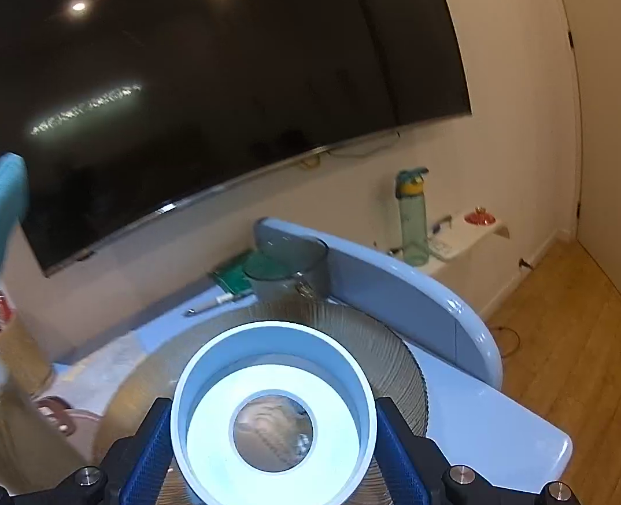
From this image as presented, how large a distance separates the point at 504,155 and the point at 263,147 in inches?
43.06

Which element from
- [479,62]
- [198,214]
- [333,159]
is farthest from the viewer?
[479,62]

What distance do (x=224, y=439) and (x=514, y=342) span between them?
154.0 cm

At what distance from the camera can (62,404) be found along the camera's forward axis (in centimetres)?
24.4

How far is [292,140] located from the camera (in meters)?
0.543

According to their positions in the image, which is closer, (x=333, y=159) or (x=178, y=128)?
(x=178, y=128)

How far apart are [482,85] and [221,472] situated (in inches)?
50.20

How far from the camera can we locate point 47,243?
35.9 centimetres

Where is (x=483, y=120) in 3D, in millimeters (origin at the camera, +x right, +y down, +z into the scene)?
(589, -463, 1051)

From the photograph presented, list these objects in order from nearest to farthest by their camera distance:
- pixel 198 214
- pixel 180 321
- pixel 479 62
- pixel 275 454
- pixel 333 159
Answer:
pixel 275 454 < pixel 180 321 < pixel 198 214 < pixel 333 159 < pixel 479 62

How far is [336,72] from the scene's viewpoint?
562mm

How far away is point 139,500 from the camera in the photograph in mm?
61

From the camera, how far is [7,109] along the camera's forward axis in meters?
0.290

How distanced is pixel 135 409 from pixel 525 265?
1.897 m

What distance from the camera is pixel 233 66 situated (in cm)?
45.7

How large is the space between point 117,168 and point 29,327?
1.017ft

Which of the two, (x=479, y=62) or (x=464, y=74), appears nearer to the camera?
(x=464, y=74)

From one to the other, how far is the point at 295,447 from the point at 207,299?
46.9cm

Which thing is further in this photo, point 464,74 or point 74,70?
point 464,74

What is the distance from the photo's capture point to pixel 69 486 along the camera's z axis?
0.052m

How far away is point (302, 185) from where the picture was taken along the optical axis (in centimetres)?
70.0

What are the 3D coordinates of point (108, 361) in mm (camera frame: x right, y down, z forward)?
(-283, 147, 427)

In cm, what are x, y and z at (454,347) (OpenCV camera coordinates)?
(14.6, 8.9, 32.8)
